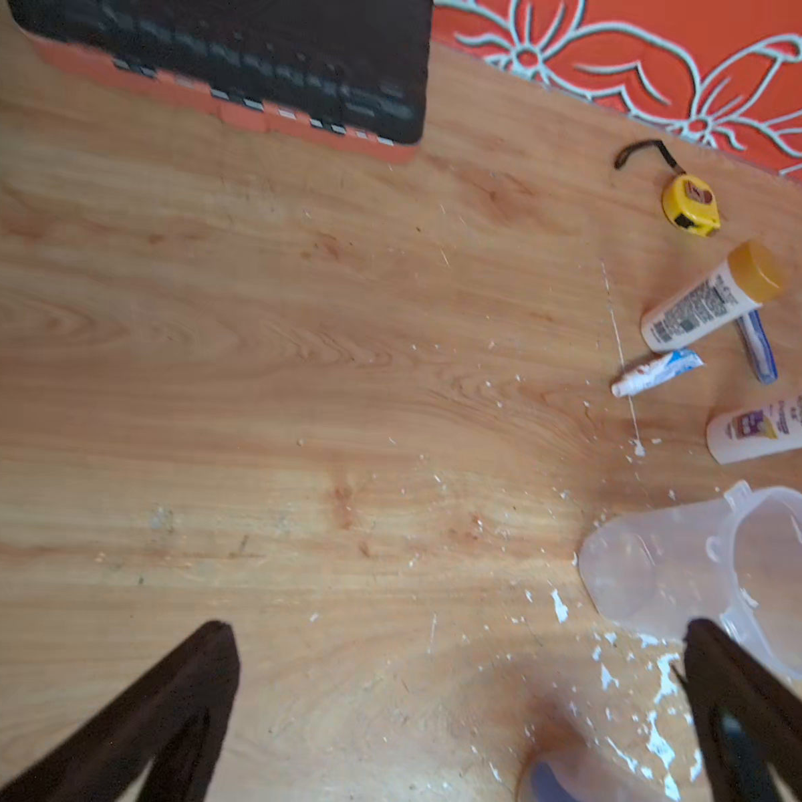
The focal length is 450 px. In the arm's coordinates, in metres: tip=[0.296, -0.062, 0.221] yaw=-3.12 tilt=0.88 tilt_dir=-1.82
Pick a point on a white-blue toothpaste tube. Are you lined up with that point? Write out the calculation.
White-blue toothpaste tube: at (656, 371)
Spot straight below the gripper: (353, 597)
Gap right in the image ≈ 0.241 m
Gap up in the image ≈ 0.165 m
Image right, in the arm's axes = (cos(yaw), sin(yaw)) = (cos(-3.12), sin(-3.12)) = (-1.000, -0.022)
Image up, in the arm's axes = (-sin(yaw), cos(yaw)) = (0.022, -1.000)
Move = gap right × image right + gap up × image up = 0.241 × (-1.000, -0.022) + 0.165 × (0.022, -1.000) = (-0.237, -0.170) m
Target = tip + move = (0.296, -0.062) + (-0.237, -0.170) = (0.059, -0.232) m
Distance to move = √((-0.237)² + (-0.170)²) = 0.292 m
Lined up (within 0.02 m)? 0.292 ≥ 0.02, so no
